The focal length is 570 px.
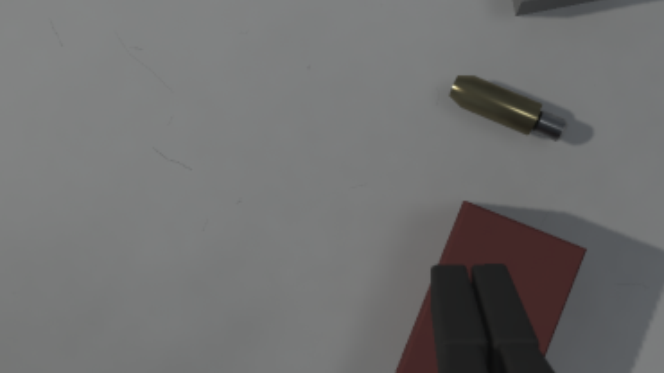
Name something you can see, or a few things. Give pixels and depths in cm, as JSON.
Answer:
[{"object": "block", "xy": [532, 273], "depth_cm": 21.4}, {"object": "plug", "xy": [506, 108], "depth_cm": 24.1}]

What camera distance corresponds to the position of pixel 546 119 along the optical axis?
0.240 meters

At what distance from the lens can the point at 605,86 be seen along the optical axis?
0.812 ft

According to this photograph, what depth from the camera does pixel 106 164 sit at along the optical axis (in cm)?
29.2

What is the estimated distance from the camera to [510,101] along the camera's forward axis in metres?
0.241

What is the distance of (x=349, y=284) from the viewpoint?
0.878 ft

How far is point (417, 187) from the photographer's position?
0.263 metres

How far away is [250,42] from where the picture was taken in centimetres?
28.0

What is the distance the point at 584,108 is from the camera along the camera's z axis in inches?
9.80
